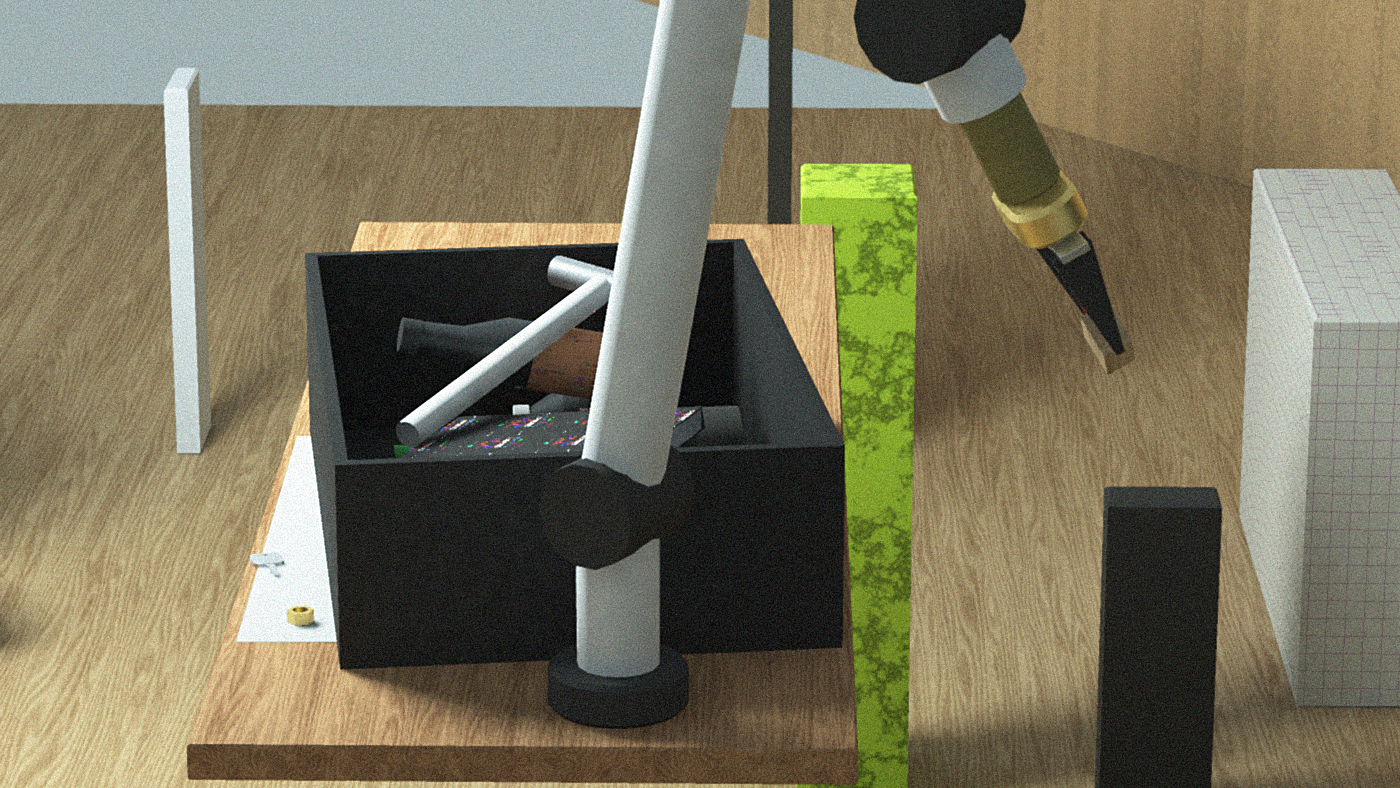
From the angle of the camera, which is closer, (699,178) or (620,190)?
(699,178)

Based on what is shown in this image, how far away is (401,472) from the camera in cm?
343.0

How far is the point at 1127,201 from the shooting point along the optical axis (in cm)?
763.2

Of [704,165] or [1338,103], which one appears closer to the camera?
[704,165]

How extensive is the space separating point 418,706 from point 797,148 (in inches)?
182.68

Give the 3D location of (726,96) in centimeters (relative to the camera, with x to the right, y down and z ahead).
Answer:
(1.9, -21.6, 320.3)

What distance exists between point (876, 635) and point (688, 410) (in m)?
1.382

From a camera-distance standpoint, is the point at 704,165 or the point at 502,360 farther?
the point at 502,360

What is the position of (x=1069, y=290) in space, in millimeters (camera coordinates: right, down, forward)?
(259, -73, 3095)

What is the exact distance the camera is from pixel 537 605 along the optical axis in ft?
11.410

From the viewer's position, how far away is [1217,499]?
4.982 metres

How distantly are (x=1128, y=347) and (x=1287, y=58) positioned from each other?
4618 mm

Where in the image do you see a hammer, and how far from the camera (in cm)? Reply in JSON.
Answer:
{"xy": [515, 350], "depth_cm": 382.2}

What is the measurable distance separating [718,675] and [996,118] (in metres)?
0.654

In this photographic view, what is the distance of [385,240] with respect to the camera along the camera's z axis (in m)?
4.649

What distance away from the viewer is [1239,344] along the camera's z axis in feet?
22.430

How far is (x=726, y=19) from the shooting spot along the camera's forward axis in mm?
3169

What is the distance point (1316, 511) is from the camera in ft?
17.469
